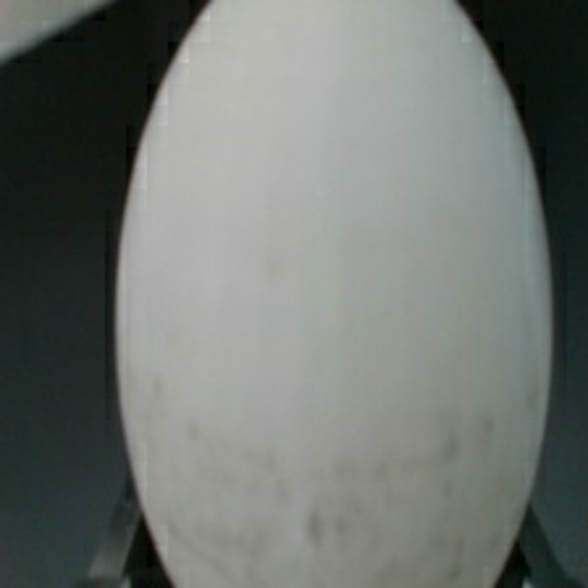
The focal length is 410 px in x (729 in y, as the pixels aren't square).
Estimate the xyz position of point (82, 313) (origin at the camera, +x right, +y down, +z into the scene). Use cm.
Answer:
(-6.1, 0.4, 11.8)

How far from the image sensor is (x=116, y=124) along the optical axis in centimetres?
11.2

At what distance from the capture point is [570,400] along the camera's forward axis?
0.119m

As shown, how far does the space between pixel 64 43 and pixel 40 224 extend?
0.029 m

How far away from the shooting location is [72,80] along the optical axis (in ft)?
0.364

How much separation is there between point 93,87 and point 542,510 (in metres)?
0.144

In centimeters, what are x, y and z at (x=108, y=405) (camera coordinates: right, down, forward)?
(-5.5, 1.9, 12.2)

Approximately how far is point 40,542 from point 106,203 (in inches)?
2.51

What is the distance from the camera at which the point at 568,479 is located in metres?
0.122

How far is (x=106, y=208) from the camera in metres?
0.115

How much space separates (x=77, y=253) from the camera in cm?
11.6

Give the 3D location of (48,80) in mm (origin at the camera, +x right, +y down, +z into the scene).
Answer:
(-67, -31, 111)

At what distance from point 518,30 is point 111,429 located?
5.05 inches

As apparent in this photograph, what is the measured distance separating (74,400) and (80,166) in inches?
1.51

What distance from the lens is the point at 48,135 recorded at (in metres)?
0.113

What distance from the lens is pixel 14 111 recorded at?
0.112 metres

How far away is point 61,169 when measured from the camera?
11.4 centimetres
